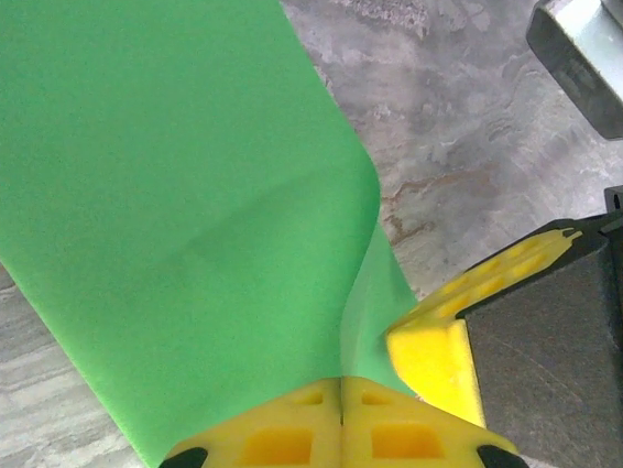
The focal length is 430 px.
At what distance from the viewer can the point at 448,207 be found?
0.167m

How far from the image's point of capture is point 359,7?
15.3cm

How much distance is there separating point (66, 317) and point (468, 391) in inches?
4.01

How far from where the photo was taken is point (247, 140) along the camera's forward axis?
0.426ft

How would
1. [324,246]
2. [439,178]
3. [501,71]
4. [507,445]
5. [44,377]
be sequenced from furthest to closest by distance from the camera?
[501,71]
[439,178]
[324,246]
[44,377]
[507,445]

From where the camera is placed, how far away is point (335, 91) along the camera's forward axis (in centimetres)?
14.6

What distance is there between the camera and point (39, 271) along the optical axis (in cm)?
10.4

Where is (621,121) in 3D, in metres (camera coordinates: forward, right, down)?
(0.105, 0.079, -0.029)

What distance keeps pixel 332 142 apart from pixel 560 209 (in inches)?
5.07

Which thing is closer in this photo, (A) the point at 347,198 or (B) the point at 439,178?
(A) the point at 347,198

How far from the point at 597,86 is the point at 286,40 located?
89mm

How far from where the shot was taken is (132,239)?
0.376ft

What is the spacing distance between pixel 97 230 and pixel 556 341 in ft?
0.378

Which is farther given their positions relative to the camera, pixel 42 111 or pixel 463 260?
pixel 463 260

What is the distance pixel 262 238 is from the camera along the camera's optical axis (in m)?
0.131

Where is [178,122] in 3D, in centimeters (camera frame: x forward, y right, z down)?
(12.1, -3.6, -3.1)

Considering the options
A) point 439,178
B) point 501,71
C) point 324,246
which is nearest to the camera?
point 324,246

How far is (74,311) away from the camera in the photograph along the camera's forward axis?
0.352 ft

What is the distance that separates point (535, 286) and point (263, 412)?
0.067m

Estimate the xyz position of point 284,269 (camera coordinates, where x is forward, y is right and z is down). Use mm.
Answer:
(133, -8, 11)

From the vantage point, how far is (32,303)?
0.104 m

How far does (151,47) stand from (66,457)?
4.17 inches

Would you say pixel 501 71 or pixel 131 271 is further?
pixel 501 71
